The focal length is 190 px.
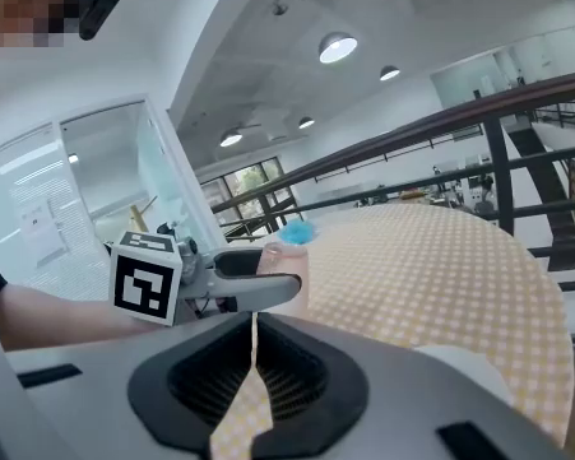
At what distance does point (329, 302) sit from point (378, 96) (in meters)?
6.888

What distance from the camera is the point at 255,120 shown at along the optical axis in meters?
4.285

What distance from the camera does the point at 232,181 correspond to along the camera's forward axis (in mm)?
5982

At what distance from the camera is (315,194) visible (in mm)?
8114

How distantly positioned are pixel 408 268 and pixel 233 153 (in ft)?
19.576

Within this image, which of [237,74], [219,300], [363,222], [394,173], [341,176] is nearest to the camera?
[219,300]

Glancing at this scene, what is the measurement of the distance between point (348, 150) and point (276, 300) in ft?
2.759

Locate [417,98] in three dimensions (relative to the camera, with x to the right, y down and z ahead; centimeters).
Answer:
(385.4, -363.9, 441.7)

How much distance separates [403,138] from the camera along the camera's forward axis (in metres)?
0.665

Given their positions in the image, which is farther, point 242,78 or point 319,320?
point 242,78

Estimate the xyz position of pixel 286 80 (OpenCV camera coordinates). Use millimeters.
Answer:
(83, -3934, 4315)

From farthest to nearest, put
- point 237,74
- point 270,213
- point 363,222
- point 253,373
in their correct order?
point 237,74 → point 270,213 → point 363,222 → point 253,373

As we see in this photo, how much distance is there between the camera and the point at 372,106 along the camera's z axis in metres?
5.289

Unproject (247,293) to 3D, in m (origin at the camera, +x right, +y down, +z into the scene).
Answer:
(-0.037, 0.061, 0.177)

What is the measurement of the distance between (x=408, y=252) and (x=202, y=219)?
179.6 cm

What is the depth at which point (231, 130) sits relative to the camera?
390.6 centimetres

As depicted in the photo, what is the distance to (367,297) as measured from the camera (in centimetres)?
31.9

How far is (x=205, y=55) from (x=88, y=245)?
6.063ft

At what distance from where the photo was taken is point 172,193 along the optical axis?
6.180 feet

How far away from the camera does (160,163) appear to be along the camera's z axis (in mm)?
1770

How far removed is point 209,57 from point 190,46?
19.3 cm

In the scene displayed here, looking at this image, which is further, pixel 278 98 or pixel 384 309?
pixel 278 98

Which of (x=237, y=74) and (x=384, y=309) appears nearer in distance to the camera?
(x=384, y=309)
